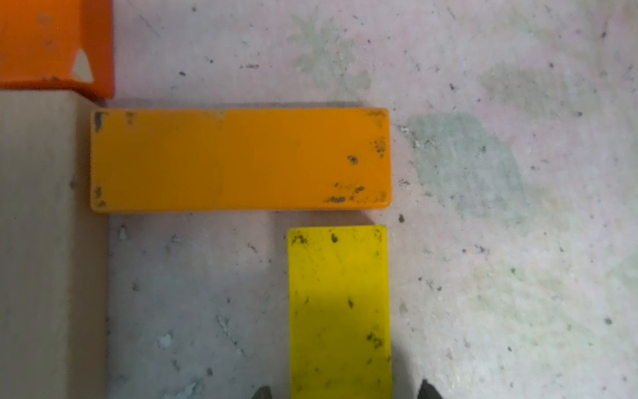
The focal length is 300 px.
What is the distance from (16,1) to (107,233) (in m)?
0.064

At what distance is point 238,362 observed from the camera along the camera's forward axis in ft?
0.313

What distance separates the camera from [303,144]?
0.291 ft

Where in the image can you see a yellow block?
[339,327]

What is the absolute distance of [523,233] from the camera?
0.318 feet

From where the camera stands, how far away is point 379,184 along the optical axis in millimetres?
87

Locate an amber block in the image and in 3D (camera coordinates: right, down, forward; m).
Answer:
(240,161), at (-0.022, -0.010, 0.089)

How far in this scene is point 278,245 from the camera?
0.099 m

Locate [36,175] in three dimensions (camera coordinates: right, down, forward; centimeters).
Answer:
(-7.7, -0.6, 9.0)

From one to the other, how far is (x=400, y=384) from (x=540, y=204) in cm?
7.5

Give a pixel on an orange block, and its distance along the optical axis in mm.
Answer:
(36,10), 94 mm

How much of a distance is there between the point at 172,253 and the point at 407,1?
111mm

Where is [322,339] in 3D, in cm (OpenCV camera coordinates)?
(0.1, 3.7, 8.2)

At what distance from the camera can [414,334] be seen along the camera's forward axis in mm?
94

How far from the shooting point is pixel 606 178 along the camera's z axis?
0.098 meters

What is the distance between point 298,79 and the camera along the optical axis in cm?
10.4

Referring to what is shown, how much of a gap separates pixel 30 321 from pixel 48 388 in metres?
0.017

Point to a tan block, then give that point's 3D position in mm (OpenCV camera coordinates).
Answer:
[24, 258], at (-79, 15, 88)
